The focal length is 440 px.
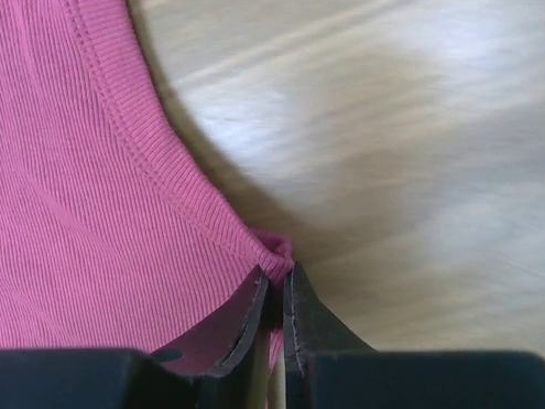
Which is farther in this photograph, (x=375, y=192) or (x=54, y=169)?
(x=54, y=169)

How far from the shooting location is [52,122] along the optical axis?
16.6cm

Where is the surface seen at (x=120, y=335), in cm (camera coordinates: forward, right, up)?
(18.7, -6.5, -5.6)

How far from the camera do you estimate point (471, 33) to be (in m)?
0.12

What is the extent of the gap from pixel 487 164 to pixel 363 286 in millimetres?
56

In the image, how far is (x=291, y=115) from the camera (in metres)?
0.14

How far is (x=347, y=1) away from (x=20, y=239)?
6.27 inches

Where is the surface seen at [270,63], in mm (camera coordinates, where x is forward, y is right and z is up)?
(138, -1, 44)

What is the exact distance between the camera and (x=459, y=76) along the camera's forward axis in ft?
0.41

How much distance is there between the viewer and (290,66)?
137 mm

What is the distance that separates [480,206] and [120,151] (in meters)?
0.13

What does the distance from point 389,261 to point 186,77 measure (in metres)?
0.09

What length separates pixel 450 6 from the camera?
0.402 feet

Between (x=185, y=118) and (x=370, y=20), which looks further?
(x=185, y=118)

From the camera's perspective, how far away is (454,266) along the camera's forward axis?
13.9 centimetres

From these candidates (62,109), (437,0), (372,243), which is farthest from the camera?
(62,109)

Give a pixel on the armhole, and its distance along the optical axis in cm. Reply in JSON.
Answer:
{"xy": [275, 247], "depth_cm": 14.9}

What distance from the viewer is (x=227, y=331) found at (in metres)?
0.09
